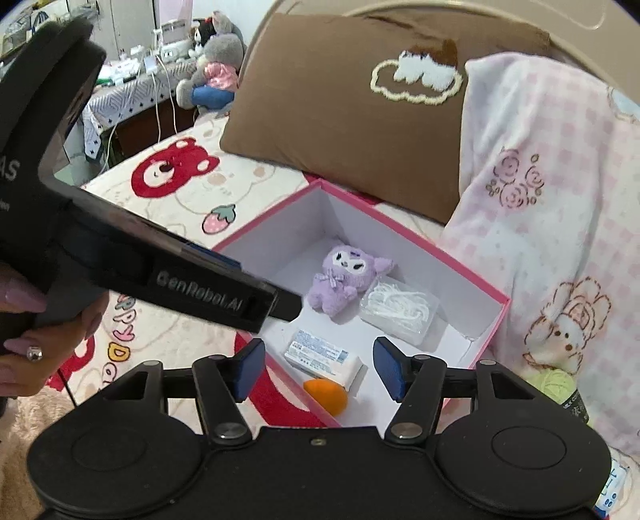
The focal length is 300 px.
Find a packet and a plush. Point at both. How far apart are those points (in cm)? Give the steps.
Packet: at (324, 356), depth ≈ 33.3 cm
Plush: at (344, 280), depth ≈ 38.1 cm
Difference in the image plane ≈ 9.0 cm
Depth difference = 38.1 - 33.3 = 4.8 cm
Total distance = sqrt(difference in the image plane^2 + depth difference^2) = sqrt(9.0^2 + 4.8^2) = 10.2 cm
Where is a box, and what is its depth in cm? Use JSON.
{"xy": [420, 244], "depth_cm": 32.1}
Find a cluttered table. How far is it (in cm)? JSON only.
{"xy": [133, 84], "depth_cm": 84.4}
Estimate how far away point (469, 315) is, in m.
0.32
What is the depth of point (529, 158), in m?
0.25
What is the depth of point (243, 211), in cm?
53.2
